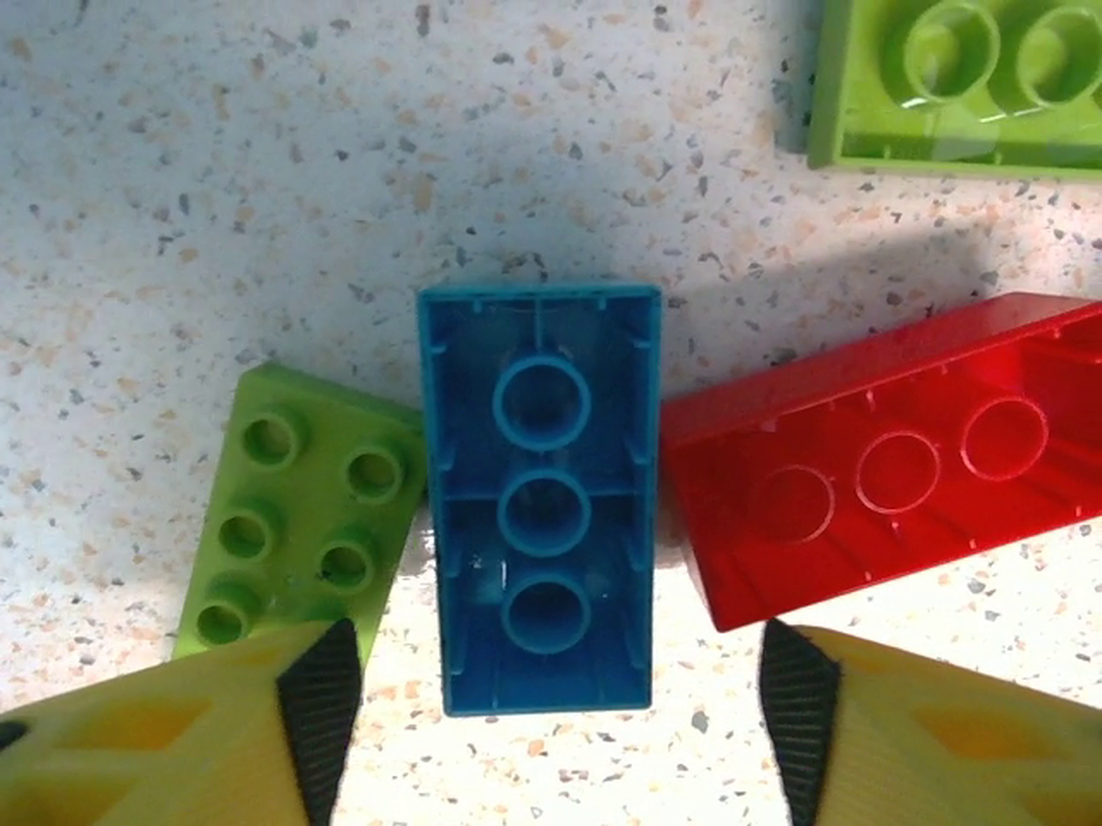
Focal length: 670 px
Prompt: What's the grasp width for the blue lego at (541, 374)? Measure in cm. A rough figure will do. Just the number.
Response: 3

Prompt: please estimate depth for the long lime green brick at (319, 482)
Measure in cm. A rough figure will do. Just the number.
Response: 10

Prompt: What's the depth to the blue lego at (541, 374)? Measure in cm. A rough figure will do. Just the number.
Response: 10

